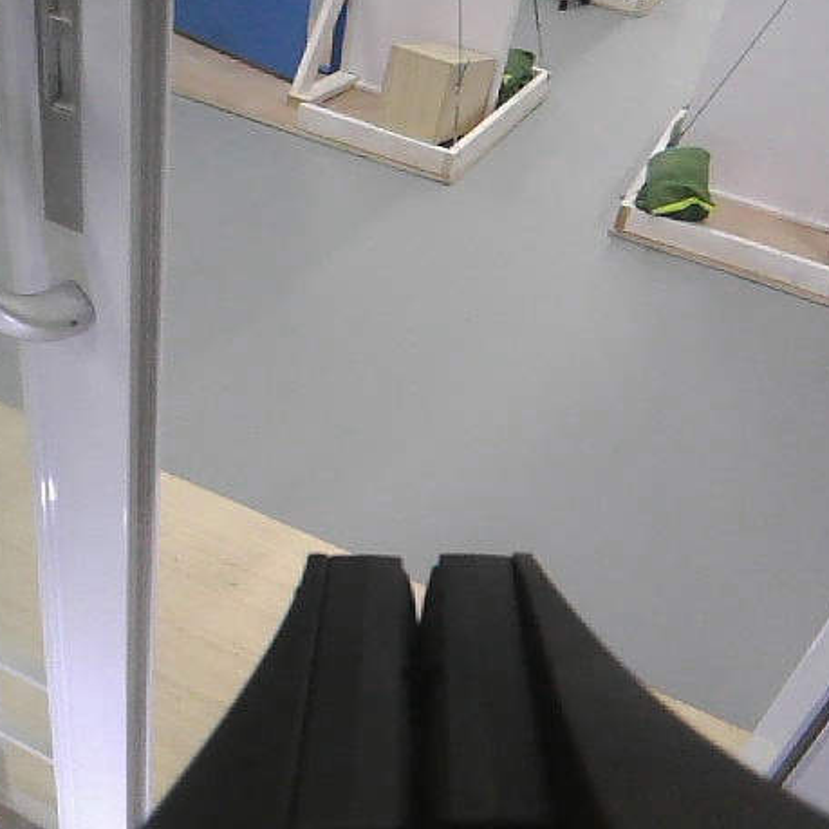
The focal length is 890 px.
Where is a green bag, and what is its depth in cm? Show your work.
Location: (676, 181)
Opposite edges: (643, 185), (708, 185)
Span in pixels = 708 - 643 = 65 px
Actual span ≈ 18.4 cm
Depth = focal length × actual span / span in pixels = 890 × 18.4 / 65 = 251.9 cm
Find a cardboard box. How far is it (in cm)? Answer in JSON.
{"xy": [439, 87], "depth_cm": 268.1}
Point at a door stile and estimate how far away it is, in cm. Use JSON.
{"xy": [89, 517], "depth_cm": 62.4}
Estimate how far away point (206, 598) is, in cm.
125.4
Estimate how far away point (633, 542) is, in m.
1.547
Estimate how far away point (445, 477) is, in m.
1.593
